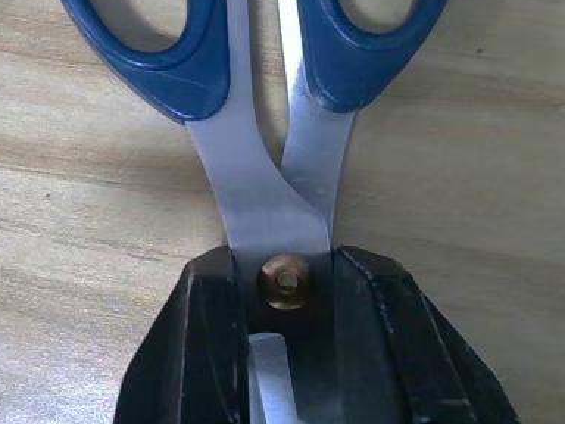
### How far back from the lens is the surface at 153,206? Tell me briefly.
The depth is 110 mm.

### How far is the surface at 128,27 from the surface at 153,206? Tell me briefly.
That's roughly 35 mm.

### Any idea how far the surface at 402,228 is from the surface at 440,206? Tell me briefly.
Roughly 9 mm.

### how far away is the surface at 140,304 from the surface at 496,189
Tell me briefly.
My estimate is 72 mm.

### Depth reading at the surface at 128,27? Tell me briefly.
111 mm or so.

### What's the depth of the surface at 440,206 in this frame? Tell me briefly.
That's 115 mm.

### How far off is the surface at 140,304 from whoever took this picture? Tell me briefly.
Close to 110 mm.

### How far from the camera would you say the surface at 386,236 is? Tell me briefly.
The surface at 386,236 sits about 113 mm away.

